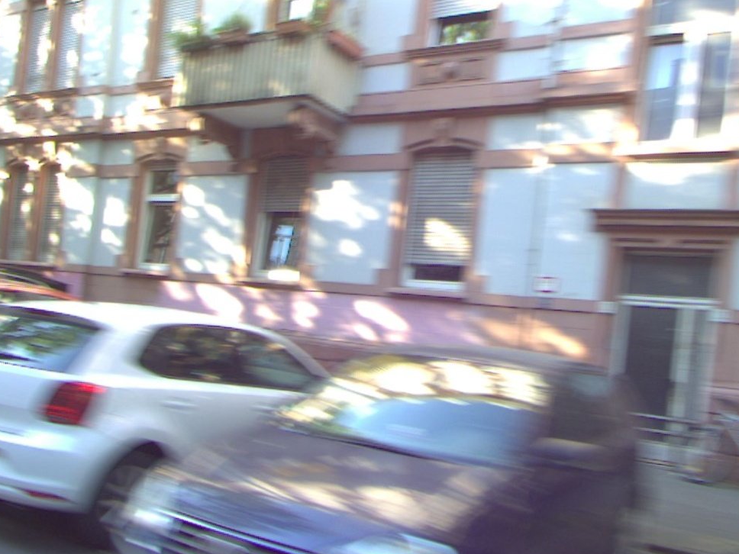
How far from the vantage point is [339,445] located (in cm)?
355

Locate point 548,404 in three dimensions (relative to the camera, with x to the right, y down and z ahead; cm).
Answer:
(95, 64, 390)

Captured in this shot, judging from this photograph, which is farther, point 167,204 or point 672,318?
point 167,204

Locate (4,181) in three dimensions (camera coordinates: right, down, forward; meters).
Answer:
(-8.40, -2.07, 18.42)

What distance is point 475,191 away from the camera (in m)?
11.5

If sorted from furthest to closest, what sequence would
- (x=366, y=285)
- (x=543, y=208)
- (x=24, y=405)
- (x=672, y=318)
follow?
(x=366, y=285), (x=543, y=208), (x=672, y=318), (x=24, y=405)

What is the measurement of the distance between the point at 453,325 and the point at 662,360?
10.2 feet

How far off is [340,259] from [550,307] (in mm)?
3879

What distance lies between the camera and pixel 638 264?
10.0 m

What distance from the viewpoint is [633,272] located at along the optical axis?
10054 mm

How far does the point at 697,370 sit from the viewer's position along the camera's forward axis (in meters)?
9.35

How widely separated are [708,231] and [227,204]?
866 centimetres

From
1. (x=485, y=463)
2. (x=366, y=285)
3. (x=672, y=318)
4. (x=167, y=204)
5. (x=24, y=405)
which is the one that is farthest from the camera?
(x=167, y=204)

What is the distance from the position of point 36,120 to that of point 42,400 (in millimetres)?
15090

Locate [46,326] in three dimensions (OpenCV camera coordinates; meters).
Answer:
(-1.98, 0.31, 4.81)

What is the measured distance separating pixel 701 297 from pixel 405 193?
4.87 metres

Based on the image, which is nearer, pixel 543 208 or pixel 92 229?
pixel 543 208

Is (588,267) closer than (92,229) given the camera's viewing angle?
Yes

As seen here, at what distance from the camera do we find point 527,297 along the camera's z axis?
10620 mm

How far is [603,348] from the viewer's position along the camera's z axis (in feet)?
32.4

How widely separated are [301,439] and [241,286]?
34.7 ft

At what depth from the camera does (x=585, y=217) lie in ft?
33.7

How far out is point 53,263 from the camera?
55.9ft
